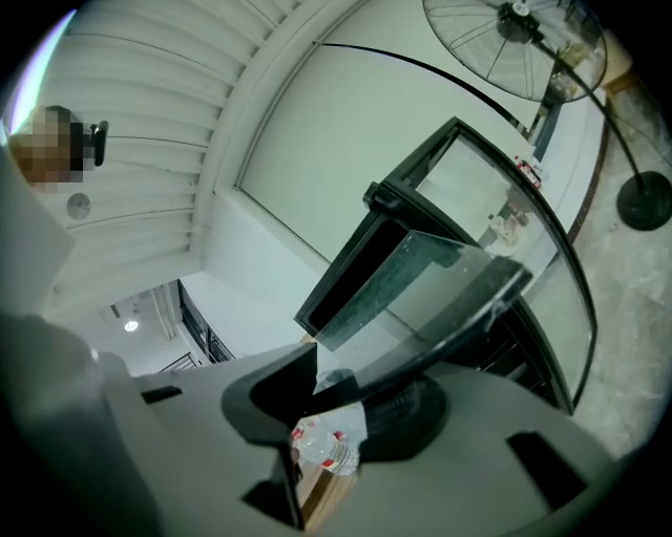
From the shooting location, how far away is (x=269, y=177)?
4.229 ft

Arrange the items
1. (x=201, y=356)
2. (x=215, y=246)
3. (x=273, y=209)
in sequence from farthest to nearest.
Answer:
(x=201, y=356) → (x=215, y=246) → (x=273, y=209)

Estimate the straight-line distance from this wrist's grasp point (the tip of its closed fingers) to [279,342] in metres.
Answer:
1.698

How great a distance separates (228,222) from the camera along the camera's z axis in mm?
1385

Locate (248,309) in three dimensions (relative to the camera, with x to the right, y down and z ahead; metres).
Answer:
(-0.963, 0.506, 1.593)

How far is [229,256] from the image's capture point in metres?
1.500

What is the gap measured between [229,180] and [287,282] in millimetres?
1275

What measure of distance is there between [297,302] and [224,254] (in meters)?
1.055

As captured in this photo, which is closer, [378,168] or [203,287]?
[378,168]

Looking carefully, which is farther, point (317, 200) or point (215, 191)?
point (215, 191)

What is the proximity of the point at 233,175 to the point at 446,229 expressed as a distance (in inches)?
75.62

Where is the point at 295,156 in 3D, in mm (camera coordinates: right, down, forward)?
(-325, -896, 1138)

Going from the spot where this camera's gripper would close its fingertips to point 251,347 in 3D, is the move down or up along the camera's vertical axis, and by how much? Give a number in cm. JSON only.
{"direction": "down", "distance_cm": 105.9}

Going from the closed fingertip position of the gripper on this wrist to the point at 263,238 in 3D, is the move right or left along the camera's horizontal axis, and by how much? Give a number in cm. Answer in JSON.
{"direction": "left", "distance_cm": 58.5}

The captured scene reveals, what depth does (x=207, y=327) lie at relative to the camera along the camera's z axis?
3086 mm

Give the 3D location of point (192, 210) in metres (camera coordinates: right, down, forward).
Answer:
(-1.700, -0.652, 1.450)

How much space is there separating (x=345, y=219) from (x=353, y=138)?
59.4 centimetres

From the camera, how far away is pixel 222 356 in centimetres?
324.9

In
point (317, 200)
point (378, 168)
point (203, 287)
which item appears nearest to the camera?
point (378, 168)

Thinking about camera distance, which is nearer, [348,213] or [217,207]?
[348,213]

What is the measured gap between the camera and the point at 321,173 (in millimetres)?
1098

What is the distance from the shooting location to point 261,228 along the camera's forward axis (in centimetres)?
120.2

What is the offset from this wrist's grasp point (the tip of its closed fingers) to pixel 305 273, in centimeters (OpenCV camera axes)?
(-21.0, 1.0, 102.7)

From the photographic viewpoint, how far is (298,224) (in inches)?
50.88

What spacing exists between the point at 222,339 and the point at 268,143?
2950 millimetres

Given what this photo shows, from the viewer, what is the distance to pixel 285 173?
1.214 metres

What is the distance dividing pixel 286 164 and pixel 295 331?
1.496 meters
